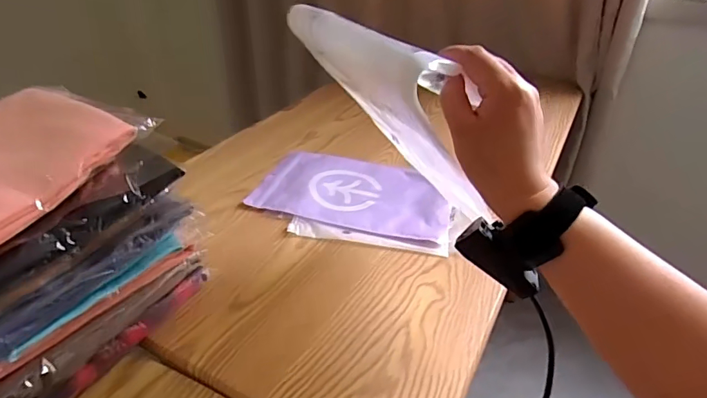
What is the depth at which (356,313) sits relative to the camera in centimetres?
54.2

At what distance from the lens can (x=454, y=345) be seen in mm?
507

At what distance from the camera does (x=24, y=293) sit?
38.1cm

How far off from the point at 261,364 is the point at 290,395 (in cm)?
4.8

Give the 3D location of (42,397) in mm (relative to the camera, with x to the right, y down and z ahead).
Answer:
(-281, 180, 411)

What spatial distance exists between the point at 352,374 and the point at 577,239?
0.900ft

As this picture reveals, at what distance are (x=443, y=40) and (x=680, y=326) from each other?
3.815 feet

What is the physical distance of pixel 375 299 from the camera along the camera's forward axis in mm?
561

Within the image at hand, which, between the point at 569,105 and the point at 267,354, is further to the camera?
the point at 569,105

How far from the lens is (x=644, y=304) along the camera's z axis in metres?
0.297

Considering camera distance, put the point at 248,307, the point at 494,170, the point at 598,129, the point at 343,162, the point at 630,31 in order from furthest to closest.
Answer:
1. the point at 598,129
2. the point at 630,31
3. the point at 343,162
4. the point at 248,307
5. the point at 494,170

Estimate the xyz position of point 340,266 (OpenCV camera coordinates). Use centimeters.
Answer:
(-1.7, 9.0, 60.6)

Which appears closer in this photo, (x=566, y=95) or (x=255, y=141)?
(x=255, y=141)

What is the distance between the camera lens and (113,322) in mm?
459

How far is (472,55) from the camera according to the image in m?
0.320

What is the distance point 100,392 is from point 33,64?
1.049 m

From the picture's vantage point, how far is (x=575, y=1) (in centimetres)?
114.4

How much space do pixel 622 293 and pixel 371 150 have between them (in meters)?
0.632

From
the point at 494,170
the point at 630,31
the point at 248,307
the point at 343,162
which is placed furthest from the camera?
the point at 630,31

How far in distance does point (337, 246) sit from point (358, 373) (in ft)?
0.656

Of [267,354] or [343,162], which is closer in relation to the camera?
[267,354]

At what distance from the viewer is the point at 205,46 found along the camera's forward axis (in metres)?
1.731

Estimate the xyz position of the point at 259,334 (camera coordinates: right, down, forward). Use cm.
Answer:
(-10.6, 15.3, 51.2)
